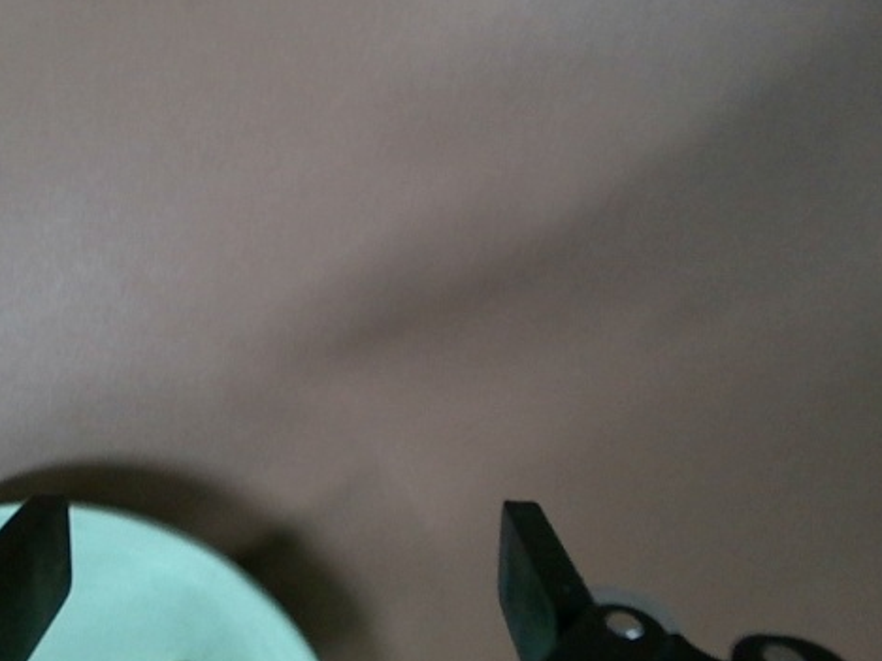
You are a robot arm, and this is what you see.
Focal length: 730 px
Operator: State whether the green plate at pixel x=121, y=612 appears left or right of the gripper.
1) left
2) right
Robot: 1
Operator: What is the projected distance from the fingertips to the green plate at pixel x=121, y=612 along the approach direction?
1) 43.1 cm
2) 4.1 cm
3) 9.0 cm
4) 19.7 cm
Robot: 3
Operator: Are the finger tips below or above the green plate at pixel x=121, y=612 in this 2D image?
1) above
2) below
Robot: 1
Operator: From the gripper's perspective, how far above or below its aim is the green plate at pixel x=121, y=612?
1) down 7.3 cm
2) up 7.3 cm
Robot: 1
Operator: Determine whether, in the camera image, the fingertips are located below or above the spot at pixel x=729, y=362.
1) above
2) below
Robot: 2
